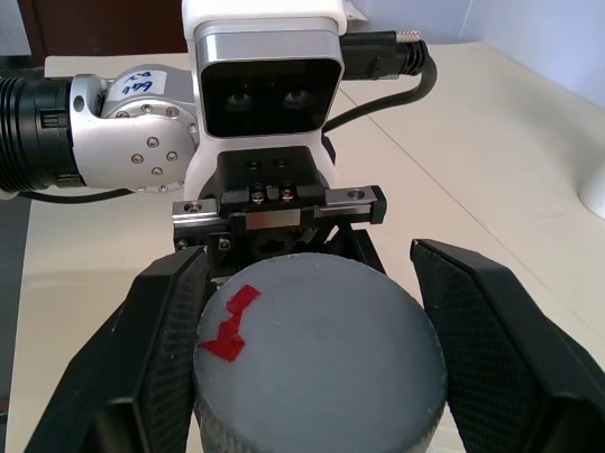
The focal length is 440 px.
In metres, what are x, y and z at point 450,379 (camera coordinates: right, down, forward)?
(0.028, 0.029, 0.085)

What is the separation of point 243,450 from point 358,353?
0.026 m

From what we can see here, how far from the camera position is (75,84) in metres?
0.207

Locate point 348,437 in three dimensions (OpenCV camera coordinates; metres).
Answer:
(0.007, 0.033, 0.070)

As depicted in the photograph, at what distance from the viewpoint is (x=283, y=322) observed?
0.084 meters

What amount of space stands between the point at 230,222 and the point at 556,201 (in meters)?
0.478

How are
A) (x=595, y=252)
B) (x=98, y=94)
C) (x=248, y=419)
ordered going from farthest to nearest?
(x=595, y=252), (x=98, y=94), (x=248, y=419)

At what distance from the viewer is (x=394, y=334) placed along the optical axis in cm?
8.5

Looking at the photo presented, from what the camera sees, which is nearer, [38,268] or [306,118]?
[306,118]

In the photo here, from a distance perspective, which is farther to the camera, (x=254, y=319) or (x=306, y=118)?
(x=306, y=118)

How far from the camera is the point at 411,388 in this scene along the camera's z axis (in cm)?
7.8

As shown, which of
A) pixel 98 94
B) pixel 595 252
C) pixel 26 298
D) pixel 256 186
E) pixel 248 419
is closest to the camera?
pixel 248 419

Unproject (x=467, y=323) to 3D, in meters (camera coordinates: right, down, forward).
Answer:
(0.029, 0.017, 0.079)

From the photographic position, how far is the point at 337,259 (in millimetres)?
99

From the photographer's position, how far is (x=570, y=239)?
1.503 feet

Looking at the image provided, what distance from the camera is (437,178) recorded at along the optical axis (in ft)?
1.666

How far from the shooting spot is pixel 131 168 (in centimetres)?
21.8

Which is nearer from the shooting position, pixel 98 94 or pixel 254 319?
pixel 254 319

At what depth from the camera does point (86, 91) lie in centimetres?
20.6

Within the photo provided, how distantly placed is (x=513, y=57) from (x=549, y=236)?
52.4 cm

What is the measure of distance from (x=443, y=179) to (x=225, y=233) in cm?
41.1

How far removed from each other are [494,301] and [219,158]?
10.9 cm

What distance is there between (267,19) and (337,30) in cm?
2.0
